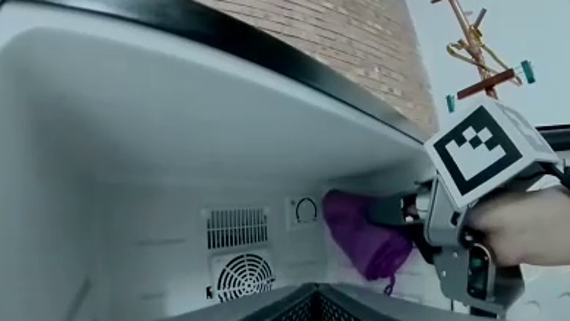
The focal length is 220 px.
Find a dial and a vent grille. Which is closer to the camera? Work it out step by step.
Dial: at (305, 210), depth ≈ 37.8 cm
Vent grille: at (239, 230), depth ≈ 29.0 cm
Depths: 29.0 < 37.8
Closer: vent grille
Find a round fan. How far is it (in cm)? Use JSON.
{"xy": [241, 277], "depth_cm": 26.9}
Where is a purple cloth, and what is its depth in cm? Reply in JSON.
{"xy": [364, 236], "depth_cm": 26.7}
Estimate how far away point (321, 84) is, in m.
0.112
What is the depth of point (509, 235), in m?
0.133
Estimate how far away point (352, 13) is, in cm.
111.4
